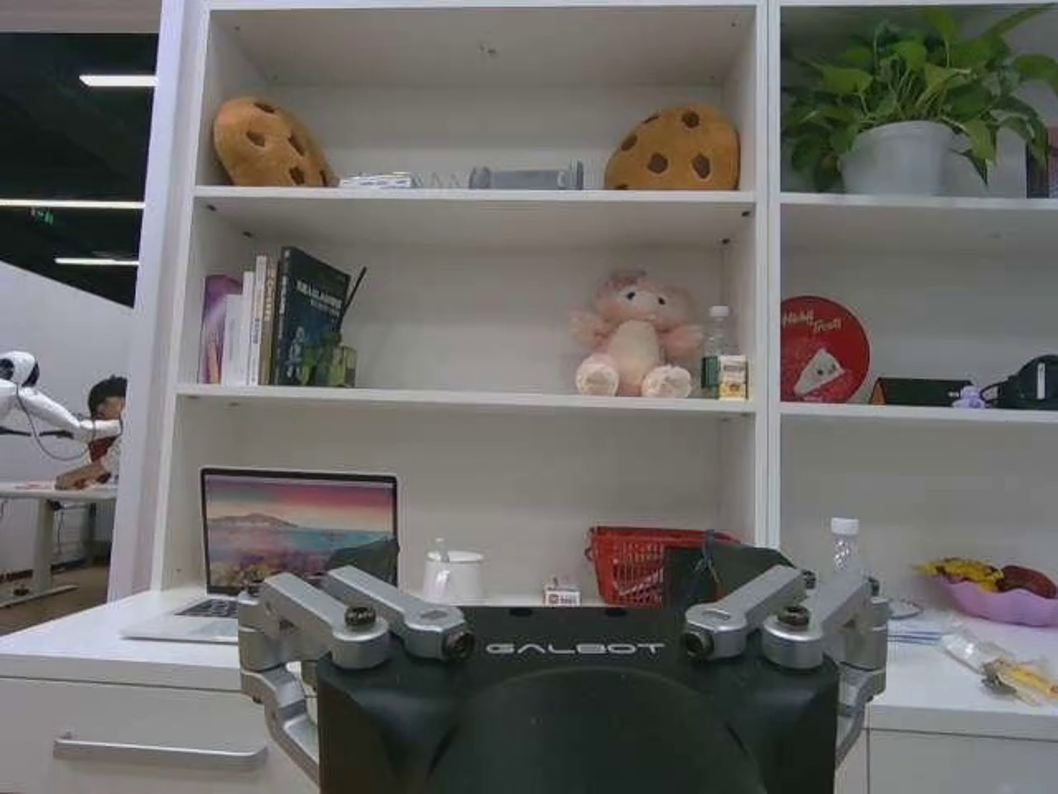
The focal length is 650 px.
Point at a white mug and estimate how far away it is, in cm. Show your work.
Pixel: (450, 579)
Endpoints: (424, 578), (481, 578)
Size in pixels = 481 − 424 = 57 px
Real size ≈ 8.2 cm
Distance from the camera = focal length × real size / size in pixels = 650 × 8.2 / 57 = 93.5 cm
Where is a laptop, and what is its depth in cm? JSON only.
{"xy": [303, 525], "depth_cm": 96.8}
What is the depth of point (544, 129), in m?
1.345
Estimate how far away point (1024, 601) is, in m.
1.020
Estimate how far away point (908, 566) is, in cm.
122.0
